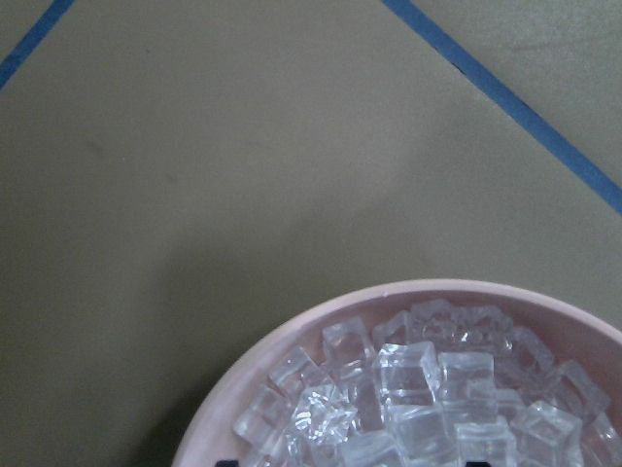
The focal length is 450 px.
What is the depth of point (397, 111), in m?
0.24
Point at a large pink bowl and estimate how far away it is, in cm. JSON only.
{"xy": [575, 335], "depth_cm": 16.6}
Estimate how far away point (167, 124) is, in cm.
25.5
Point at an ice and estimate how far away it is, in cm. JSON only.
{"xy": [489, 443], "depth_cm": 19.0}
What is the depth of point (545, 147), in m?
0.24
